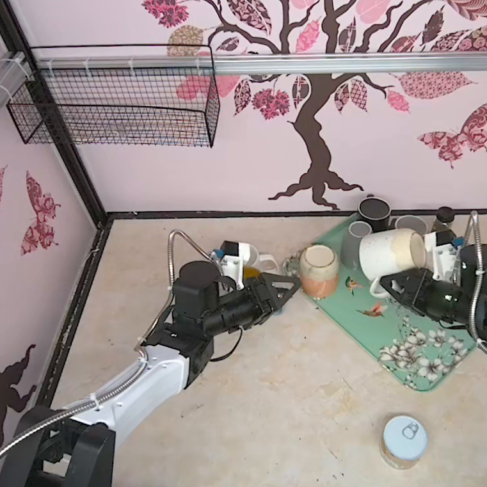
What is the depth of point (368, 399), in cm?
91.3
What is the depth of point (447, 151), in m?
1.166
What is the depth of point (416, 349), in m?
0.981
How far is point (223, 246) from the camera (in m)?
0.790
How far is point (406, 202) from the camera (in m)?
1.282
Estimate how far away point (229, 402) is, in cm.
91.2
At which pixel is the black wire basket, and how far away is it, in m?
(93, 86), 0.950 m
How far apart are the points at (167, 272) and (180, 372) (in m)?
0.136
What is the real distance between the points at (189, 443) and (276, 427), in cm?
16.5
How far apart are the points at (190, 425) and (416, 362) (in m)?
0.468
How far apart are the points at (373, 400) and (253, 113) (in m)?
0.673
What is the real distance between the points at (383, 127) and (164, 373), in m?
0.772
